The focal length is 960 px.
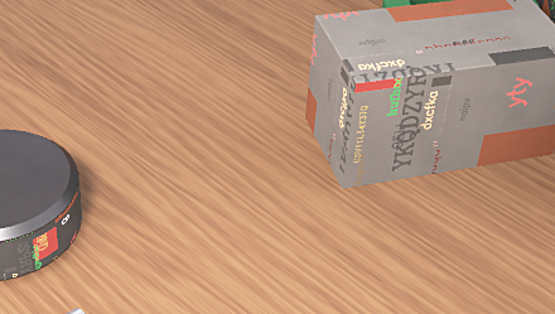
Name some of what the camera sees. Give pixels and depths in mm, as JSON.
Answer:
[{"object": "box", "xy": [437, 87], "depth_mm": 521}]

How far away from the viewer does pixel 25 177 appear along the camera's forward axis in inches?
19.33

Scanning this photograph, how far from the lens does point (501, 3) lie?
0.573 metres

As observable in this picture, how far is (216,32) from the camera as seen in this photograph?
2.191 ft

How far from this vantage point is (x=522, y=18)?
56.1 centimetres

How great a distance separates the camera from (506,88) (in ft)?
1.762

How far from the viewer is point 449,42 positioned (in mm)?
537

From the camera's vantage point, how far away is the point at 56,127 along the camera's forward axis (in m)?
0.577

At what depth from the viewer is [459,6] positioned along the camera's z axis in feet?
1.860
